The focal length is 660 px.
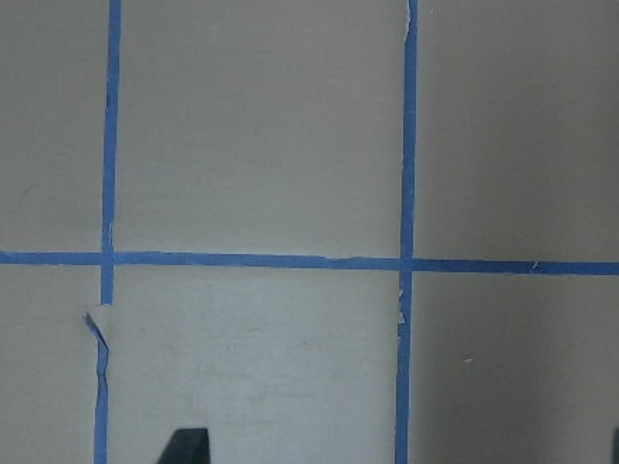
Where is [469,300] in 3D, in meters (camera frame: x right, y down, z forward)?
(0.125, 0.054, 0.512)

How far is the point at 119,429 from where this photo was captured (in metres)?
0.545

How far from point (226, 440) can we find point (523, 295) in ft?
0.857

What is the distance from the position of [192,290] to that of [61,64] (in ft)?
0.696

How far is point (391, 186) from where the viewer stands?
1.696 feet

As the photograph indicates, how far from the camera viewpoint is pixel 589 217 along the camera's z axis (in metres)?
0.500

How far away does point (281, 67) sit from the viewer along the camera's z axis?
0.525 metres

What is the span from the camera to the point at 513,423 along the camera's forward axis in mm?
510

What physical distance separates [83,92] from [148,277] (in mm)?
159

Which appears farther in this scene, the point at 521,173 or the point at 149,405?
the point at 149,405

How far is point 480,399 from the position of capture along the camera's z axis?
51.2cm

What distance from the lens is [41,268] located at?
550mm

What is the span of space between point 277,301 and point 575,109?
27.9 centimetres

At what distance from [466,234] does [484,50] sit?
146 mm

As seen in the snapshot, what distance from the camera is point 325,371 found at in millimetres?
525

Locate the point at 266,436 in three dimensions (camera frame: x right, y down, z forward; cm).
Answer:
(-3.4, 16.2, 53.2)

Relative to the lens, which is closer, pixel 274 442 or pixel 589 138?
pixel 589 138

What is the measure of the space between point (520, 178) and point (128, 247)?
31.7 cm

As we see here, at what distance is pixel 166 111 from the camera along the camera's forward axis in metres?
0.536

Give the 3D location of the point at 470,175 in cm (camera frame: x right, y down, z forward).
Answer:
(12.7, -4.5, 51.0)
